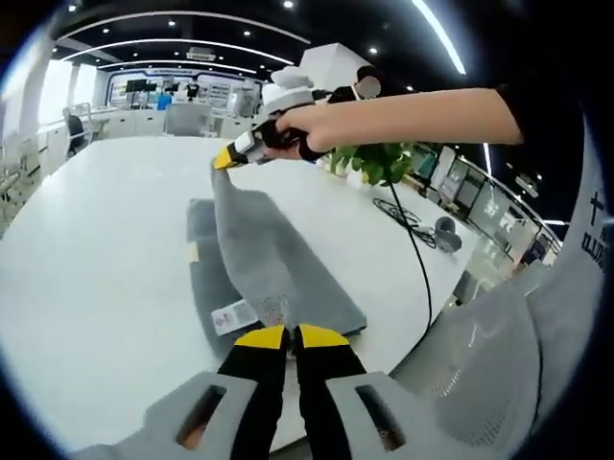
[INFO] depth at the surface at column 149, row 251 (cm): 23
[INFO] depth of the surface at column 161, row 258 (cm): 23
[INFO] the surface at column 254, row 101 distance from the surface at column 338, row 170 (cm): 305
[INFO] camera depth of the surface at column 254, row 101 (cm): 295
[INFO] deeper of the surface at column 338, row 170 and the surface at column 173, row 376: surface at column 338, row 170
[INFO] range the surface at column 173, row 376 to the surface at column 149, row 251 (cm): 18
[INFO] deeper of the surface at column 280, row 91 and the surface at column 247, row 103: surface at column 247, row 103
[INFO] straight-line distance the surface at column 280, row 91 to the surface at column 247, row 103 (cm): 347
